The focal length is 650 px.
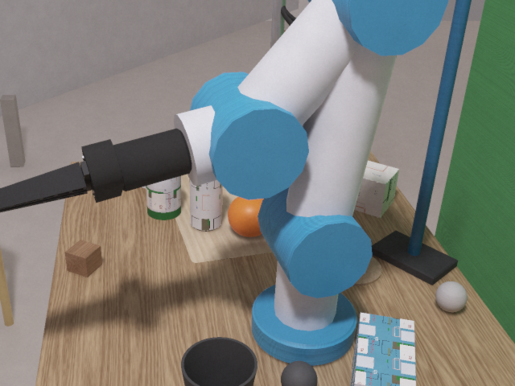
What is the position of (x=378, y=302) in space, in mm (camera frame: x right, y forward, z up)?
(172, 923, -156)

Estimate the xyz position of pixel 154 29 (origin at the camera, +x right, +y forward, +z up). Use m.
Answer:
(-0.690, 4.329, 1.092)

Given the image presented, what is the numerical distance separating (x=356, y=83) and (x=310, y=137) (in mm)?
82

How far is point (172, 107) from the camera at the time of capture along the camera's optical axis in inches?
146.30

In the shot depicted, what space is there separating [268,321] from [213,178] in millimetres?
230

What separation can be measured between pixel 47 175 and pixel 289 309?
33.8 centimetres

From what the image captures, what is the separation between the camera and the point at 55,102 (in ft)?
12.133

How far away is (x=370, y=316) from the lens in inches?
30.42

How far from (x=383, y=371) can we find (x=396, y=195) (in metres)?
0.553

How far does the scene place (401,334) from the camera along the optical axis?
2.450 ft

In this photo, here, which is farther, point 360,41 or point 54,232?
point 54,232

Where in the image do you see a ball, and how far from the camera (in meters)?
(451,296), 0.888 meters

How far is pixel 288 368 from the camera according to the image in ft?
2.458

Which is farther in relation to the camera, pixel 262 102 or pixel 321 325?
pixel 321 325

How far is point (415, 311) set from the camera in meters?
0.910

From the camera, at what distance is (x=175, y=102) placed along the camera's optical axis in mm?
3783

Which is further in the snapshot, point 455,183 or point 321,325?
point 455,183

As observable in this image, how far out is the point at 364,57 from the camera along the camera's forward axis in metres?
0.649
